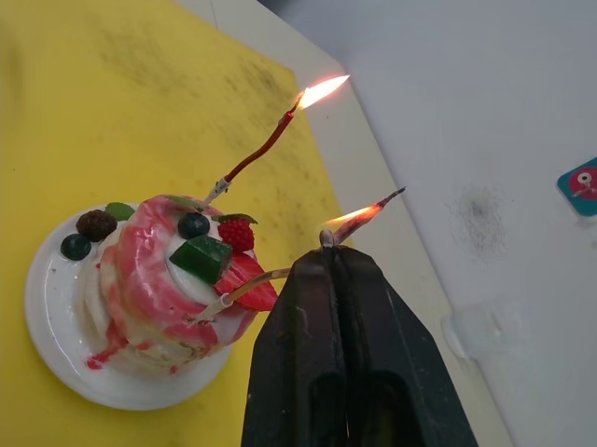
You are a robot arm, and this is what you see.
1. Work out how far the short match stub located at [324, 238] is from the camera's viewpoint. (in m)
~0.108 meters
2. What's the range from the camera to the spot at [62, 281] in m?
~0.183 meters
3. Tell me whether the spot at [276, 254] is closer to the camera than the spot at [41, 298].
No
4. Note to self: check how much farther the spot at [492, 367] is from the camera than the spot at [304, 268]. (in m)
~0.480 meters
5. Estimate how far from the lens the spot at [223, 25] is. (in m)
~0.513 meters
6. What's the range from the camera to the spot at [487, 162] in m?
~0.615 meters
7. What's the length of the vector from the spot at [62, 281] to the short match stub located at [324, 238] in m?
~0.150 meters
